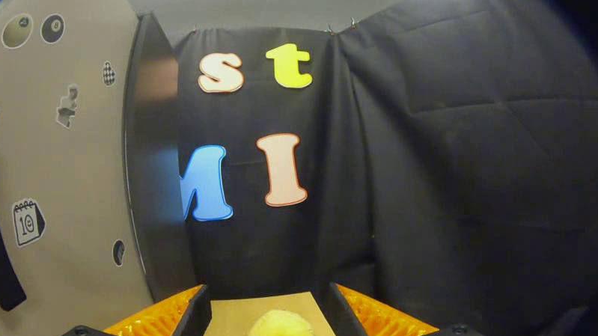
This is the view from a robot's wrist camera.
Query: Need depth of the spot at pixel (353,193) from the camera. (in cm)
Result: 90.1
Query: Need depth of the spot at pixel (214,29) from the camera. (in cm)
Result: 89.8
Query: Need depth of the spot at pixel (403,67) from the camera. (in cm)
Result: 73.3
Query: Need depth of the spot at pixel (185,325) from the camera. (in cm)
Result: 7.6
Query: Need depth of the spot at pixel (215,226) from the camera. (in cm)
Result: 79.4
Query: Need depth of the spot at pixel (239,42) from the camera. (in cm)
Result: 91.7
